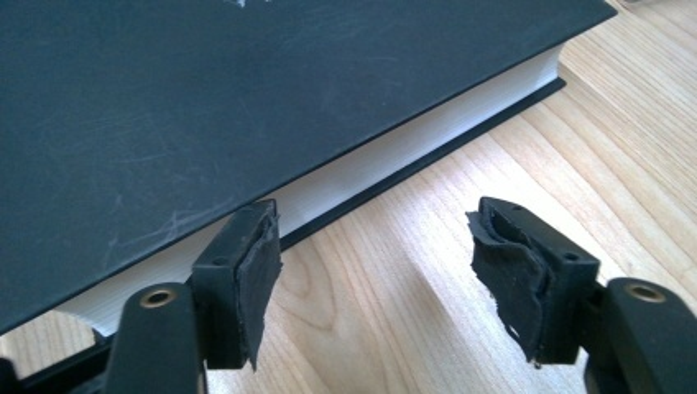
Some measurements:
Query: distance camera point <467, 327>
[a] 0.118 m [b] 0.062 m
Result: [a]
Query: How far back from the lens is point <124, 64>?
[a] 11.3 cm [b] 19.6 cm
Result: [a]
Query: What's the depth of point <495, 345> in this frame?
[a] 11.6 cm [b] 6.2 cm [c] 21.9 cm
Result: [a]
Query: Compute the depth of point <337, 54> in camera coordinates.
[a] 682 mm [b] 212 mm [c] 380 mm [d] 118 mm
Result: [d]
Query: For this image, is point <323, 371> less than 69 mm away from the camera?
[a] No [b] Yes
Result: [a]
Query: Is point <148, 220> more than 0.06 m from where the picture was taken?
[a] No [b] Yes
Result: [b]
